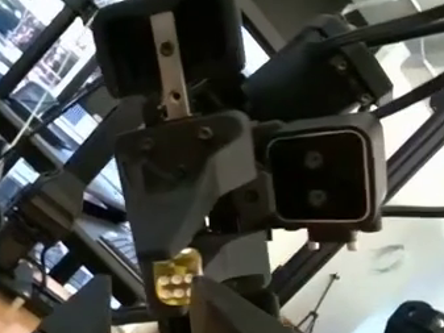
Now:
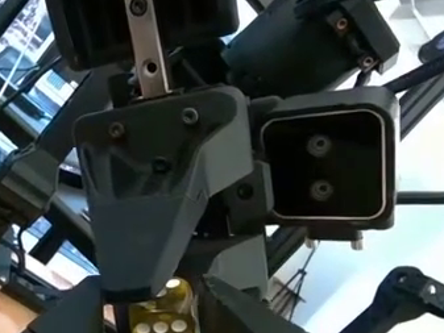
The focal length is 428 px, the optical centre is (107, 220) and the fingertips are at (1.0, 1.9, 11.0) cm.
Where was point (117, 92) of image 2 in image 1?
[149, 115]
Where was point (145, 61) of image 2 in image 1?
[171, 91]
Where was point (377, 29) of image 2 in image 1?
[371, 70]
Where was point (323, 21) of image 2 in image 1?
[327, 63]
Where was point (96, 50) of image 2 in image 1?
[134, 82]
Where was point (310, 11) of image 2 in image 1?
[315, 54]
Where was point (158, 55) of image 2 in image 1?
[182, 87]
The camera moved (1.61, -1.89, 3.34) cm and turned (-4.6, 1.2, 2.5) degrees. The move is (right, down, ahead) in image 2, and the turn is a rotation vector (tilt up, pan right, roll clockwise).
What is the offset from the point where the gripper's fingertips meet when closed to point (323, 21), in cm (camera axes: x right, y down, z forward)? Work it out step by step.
Same point in image 1: (327, 63)
Lens distortion: small
Corrected for the turn = (327, 63) rotated by (4.6, -1.2, -2.5) degrees = (315, 15)
Shift in x = 315 − 323 = -8 px, too small to triangulate
Depth ≈ 21.7 cm
Right of the camera ≈ 11.1 cm
Down from the camera ≈ -10.2 cm
From the fingertips = (right, down, depth) − fingertips = (11.1, -10.2, 21.7) − (1.0, 1.9, 11.0) = (10.1, -12.1, 10.7) cm
Between the fingers? no
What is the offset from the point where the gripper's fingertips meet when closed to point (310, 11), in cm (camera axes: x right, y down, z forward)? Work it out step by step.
Same point in image 1: (315, 54)
Lens distortion: small
Corrected for the turn = (315, 54) rotated by (4.6, -1.2, -2.5) degrees = (303, 6)
Shift in x = 303 − 310 = -7 px, too small to triangulate
Depth ≈ 21.7 cm
Right of the camera ≈ 10.4 cm
Down from the camera ≈ -10.8 cm
From the fingertips = (right, down, depth) − fingertips = (10.4, -10.8, 21.7) − (1.0, 1.9, 11.0) = (9.4, -12.7, 10.7) cm
Between the fingers? no
